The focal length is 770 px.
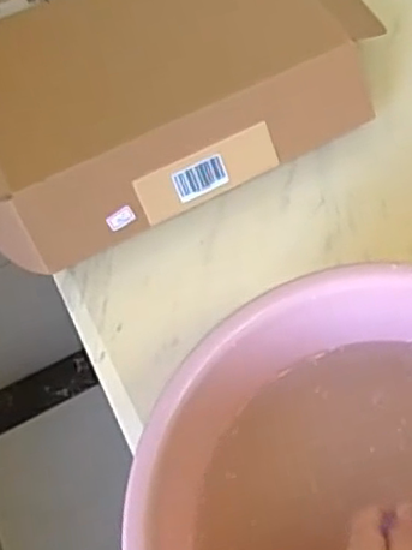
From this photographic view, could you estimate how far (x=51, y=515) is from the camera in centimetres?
135.2

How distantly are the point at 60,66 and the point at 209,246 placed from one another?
21.8cm

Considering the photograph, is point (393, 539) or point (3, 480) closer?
point (393, 539)

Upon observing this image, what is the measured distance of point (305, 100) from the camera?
718 millimetres

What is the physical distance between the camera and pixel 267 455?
58.9 cm

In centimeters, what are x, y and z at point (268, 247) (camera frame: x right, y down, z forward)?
(6.0, -2.6, 72.6)

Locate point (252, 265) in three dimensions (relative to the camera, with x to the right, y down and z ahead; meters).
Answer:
(0.044, -0.009, 0.721)

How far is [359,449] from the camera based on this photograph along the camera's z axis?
1.931 feet

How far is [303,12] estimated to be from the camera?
2.360 feet

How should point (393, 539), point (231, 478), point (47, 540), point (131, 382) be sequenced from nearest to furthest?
point (393, 539) < point (231, 478) < point (131, 382) < point (47, 540)

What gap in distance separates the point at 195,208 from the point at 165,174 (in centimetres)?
4.8

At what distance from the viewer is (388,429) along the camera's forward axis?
59.1 centimetres

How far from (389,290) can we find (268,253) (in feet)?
0.601

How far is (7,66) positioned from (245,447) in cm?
40.4

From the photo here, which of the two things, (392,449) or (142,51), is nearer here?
(392,449)

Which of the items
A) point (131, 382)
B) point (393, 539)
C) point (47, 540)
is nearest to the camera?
point (393, 539)

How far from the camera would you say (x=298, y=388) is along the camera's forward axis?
60.3 centimetres

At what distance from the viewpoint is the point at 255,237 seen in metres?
0.731

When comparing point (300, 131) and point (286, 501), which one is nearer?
point (286, 501)

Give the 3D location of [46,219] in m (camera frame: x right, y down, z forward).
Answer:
(-0.143, -0.051, 0.696)

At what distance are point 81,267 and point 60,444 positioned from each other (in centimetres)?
69.8

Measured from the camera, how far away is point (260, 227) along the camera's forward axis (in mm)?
734

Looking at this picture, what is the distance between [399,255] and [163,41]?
302mm
